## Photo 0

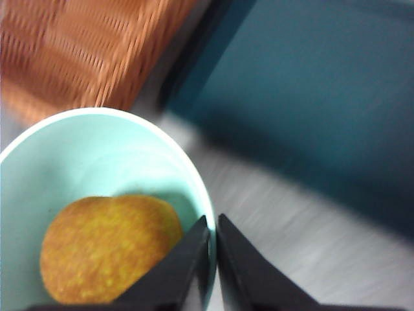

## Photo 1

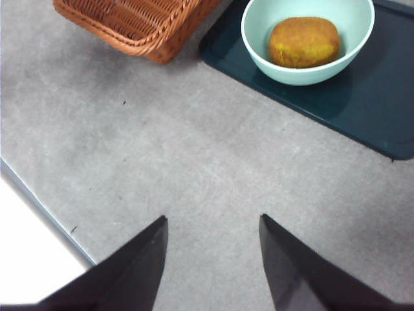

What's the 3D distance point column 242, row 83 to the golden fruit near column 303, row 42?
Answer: 81 mm
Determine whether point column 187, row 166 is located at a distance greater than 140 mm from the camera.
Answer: Yes
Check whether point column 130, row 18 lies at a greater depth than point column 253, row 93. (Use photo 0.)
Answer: Yes
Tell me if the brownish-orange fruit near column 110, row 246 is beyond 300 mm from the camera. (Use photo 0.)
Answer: No
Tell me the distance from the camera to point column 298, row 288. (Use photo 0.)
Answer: 72 mm
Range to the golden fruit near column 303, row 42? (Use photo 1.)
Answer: 281 mm
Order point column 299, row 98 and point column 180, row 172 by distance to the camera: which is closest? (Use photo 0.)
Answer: Point column 180, row 172
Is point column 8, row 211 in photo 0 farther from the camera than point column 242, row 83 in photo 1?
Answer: No
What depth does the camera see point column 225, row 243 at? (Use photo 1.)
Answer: 277 mm
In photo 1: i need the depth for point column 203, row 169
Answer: 309 mm
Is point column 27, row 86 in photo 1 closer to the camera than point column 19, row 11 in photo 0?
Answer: No
